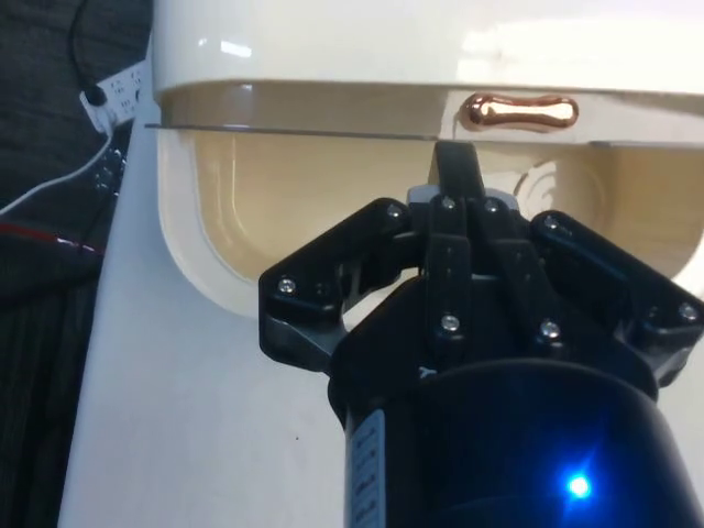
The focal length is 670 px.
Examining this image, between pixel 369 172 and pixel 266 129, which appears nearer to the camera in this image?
pixel 266 129

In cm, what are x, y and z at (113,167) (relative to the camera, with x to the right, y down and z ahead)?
(-46.7, -21.0, 130.9)

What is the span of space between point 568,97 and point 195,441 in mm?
416

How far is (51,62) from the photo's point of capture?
50.95 inches

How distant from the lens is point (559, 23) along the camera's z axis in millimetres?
259

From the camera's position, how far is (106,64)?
4.243 feet

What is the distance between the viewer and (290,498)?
562mm

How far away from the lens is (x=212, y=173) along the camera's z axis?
0.467 m

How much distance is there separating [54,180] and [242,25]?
3.566 feet

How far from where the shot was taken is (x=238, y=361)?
0.548 m

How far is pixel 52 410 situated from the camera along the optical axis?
1.205 m

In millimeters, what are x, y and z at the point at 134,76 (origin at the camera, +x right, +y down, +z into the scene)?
(-415, -377, 1276)

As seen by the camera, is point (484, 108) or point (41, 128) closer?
point (484, 108)

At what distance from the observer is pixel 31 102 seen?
130.4 centimetres

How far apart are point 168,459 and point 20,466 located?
0.828 metres

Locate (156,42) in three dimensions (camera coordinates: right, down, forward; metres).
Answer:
(-0.083, -0.098, 0.283)

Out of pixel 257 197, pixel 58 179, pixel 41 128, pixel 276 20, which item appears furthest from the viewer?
pixel 41 128

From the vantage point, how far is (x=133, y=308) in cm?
54.3

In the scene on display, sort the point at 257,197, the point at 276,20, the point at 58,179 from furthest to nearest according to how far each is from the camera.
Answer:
the point at 58,179 → the point at 257,197 → the point at 276,20

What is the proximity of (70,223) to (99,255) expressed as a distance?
8.3cm

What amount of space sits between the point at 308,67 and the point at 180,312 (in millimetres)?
329

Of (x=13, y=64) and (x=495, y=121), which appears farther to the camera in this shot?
(x=13, y=64)

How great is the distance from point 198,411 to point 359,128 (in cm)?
35.2
